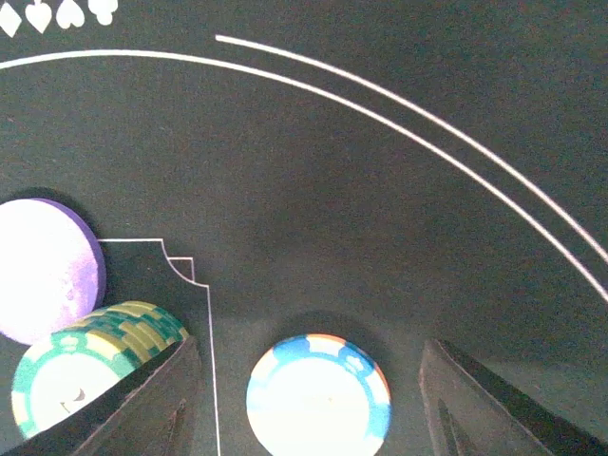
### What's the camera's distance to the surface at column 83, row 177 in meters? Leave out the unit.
0.111

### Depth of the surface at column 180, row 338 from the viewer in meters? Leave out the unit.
0.108

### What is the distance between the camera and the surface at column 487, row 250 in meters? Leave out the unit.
0.096

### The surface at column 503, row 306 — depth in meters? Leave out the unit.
0.097

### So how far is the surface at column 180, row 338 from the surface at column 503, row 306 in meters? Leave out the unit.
0.090

